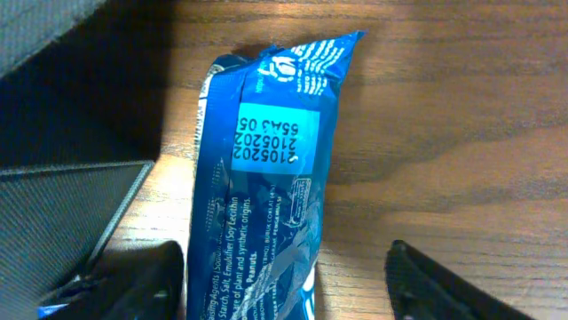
> Report fingertip-to-shiny blue plastic snack packet at (265,178) range. I need it in cm.
3.7
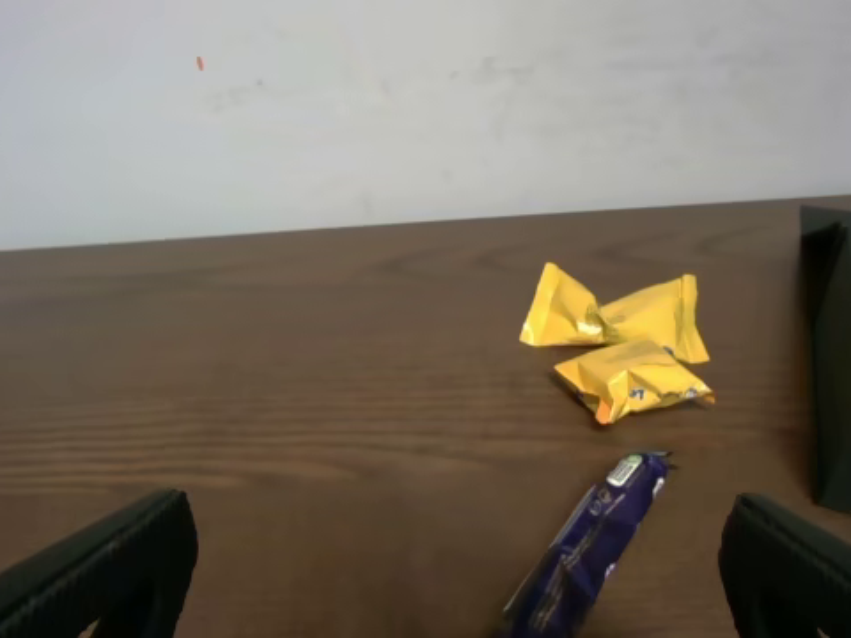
> Report fingertip-to-purple wrapper at (593,543) range. I need it in cm.
16.0
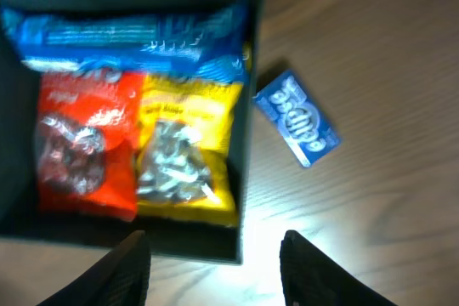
> Report fingertip-to-yellow packet at (185,139) range. I need it in cm.
14.2
